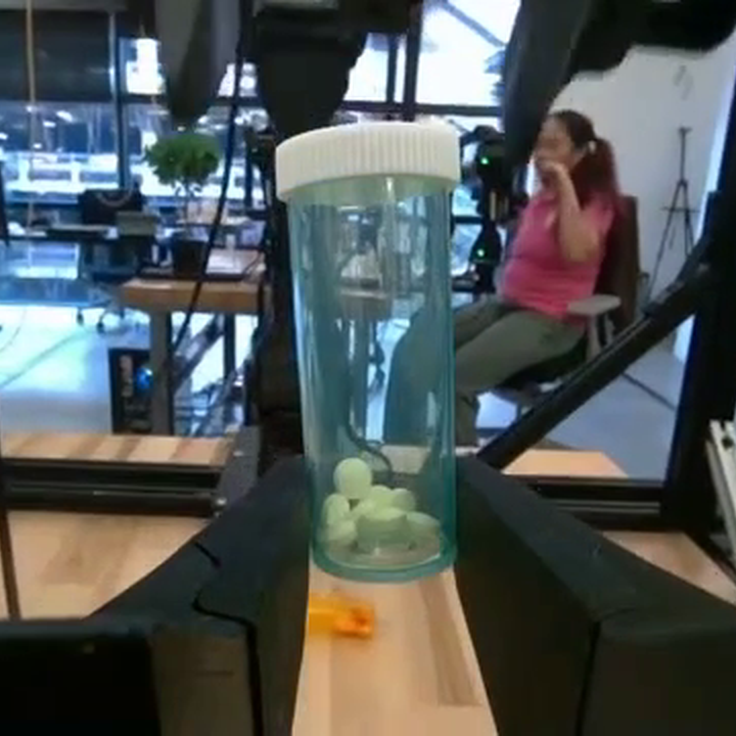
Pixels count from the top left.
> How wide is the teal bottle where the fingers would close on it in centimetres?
2.4 cm.
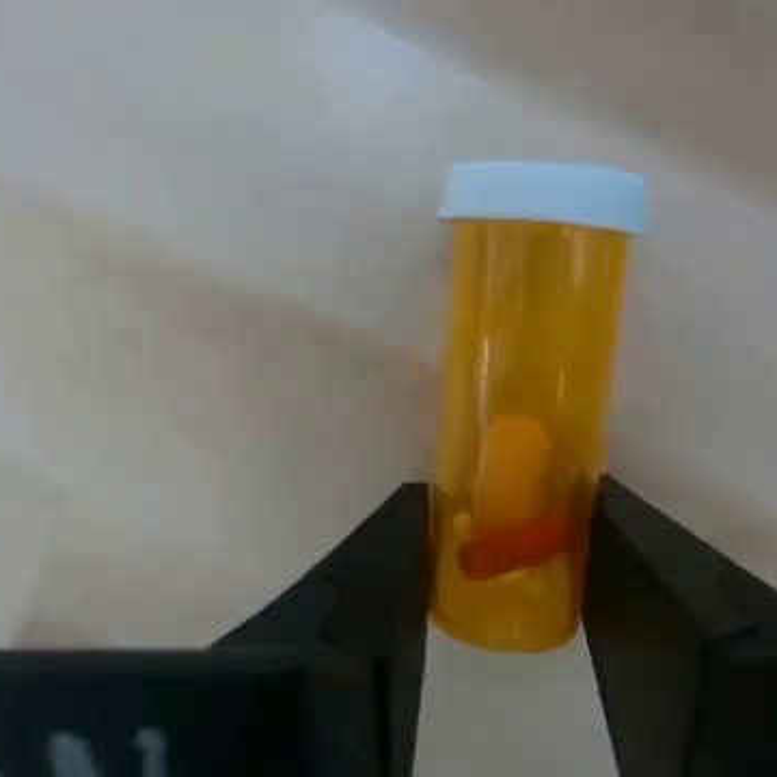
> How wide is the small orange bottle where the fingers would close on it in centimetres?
2.2 cm.
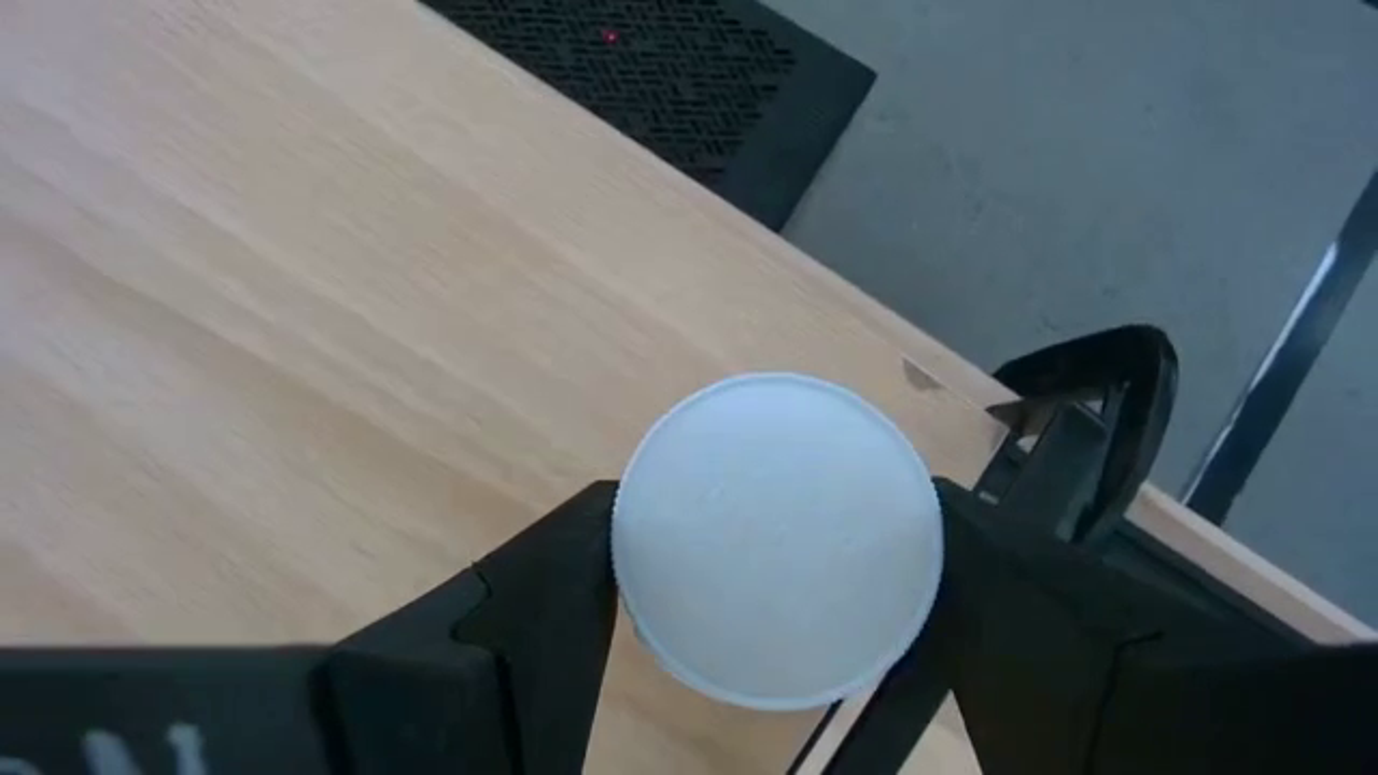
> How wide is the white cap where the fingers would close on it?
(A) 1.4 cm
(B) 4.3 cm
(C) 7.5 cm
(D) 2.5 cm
(B)
